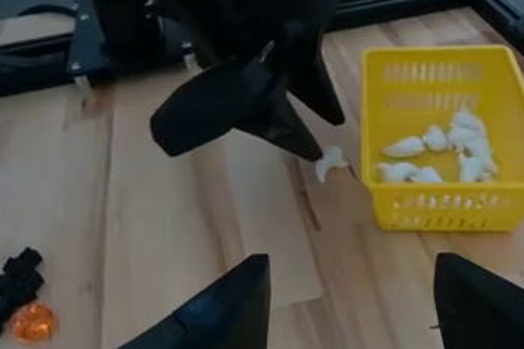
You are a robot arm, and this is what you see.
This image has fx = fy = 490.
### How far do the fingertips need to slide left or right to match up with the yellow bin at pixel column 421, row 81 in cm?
Right: 8.2 centimeters

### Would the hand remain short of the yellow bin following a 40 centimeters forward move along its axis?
Nope

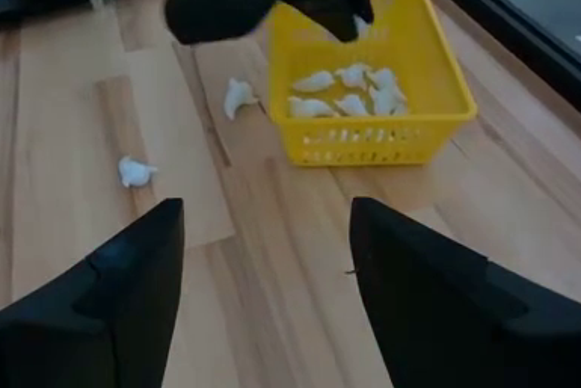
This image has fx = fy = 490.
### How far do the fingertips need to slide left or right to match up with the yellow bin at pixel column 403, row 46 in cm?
Right: 12.8 centimeters

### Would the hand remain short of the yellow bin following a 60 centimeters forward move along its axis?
Nope

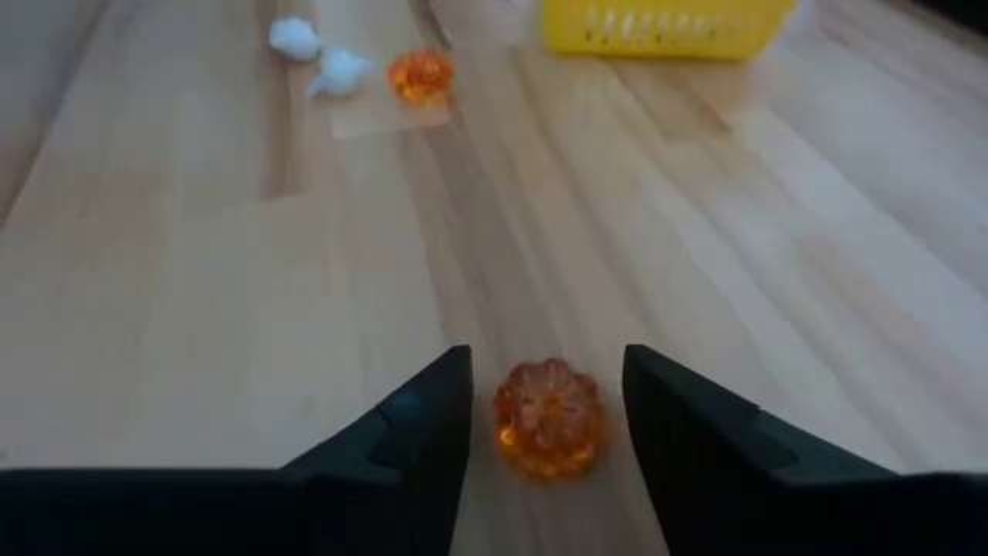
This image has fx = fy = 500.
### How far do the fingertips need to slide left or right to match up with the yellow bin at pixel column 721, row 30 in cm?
Right: 7.6 centimeters

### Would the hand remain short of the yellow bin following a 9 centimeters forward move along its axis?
Yep

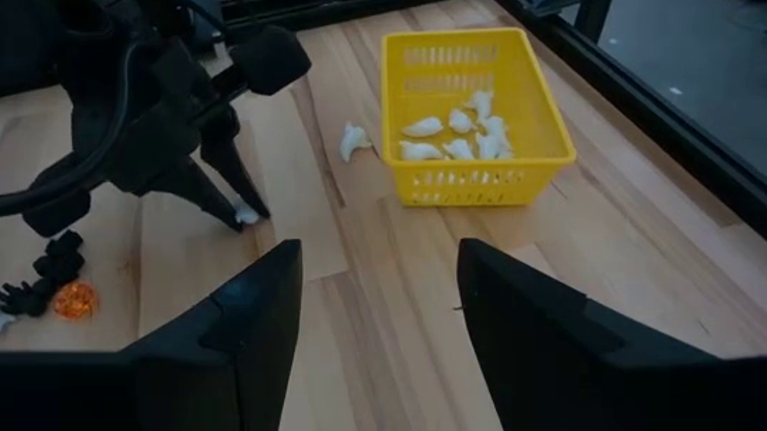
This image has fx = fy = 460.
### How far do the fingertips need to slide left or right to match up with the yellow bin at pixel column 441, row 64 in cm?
Right: 7.8 centimeters

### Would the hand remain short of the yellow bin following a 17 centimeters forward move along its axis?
Yep

